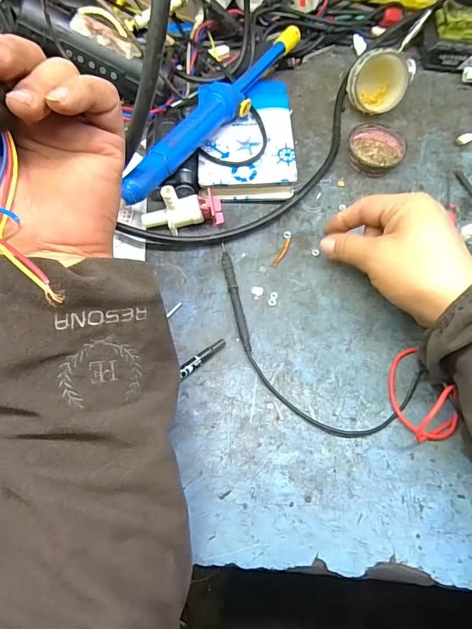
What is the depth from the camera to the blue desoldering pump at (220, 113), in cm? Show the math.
Edge pixels: (121, 189), (299, 29)
Actual size across the line of sight ≈ 24.0 cm
Apparent size = √((299 - 121)² + (189 - 29)²) = 239 px
Focal length ≈ 400 px
Distance = focal length × actual size / apparent size = 400 × 24.0 / 239 = 40.2 cm
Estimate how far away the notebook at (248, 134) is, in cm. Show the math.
Edge pixels: (262, 80), (262, 201)
Actual size across the line of sight ≈ 12.9 cm
Apparent size = 201 - 80 = 121 px
Distance = focal length × actual size / apparent size = 400 × 12.9 / 121 = 42.6 cm
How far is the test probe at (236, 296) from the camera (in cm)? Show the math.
Edge pixels: (223, 249), (249, 355)
Actual size across the line of sight ≈ 9.9 cm
Apparent size = √((249 - 223)² + (355 - 249)²) = 109 px
Distance = focal length × actual size / apparent size = 400 × 9.9 / 109 = 36.3 cm
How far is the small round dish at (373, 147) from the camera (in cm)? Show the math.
Edge pixels: (347, 150), (406, 150)
Actual size across the line of sight ≈ 6.5 cm
Apparent size = 406 - 347 = 59 px
Distance = focal length × actual size / apparent size = 400 × 6.5 / 59 = 44.1 cm
